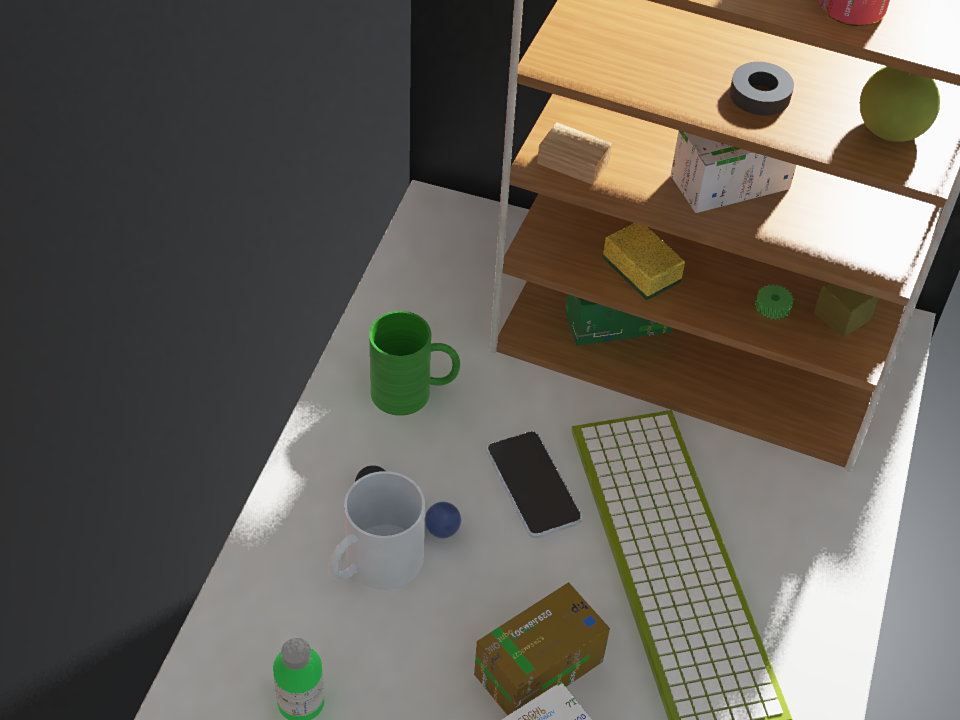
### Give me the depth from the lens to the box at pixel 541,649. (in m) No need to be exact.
It's 1.6 m away.

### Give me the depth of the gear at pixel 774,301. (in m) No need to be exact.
It's 1.8 m away.

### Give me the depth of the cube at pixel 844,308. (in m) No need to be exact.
It's 1.8 m away.

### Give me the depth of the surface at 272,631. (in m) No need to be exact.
It's 1.7 m away.

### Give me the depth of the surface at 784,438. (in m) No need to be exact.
It's 1.9 m away.

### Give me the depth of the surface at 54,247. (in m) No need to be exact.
It's 3.1 m away.

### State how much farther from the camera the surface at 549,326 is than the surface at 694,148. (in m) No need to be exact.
About 0.3 m further away.

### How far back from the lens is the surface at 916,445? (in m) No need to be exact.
Somewhere near 2.9 m.

